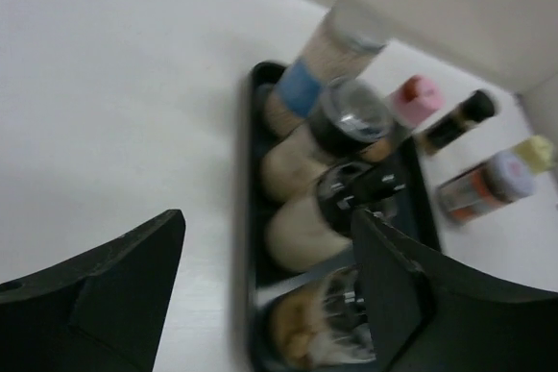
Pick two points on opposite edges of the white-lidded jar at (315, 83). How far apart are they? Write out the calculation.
Actual size ≈ 15.6 cm
Edge pixels: (277, 135), (372, 8)
Size in pixels = sqrt((372 - 277)^2 + (135 - 8)^2) = 159 px
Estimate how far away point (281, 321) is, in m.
0.299
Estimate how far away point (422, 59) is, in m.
0.672
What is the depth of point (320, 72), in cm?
34.0
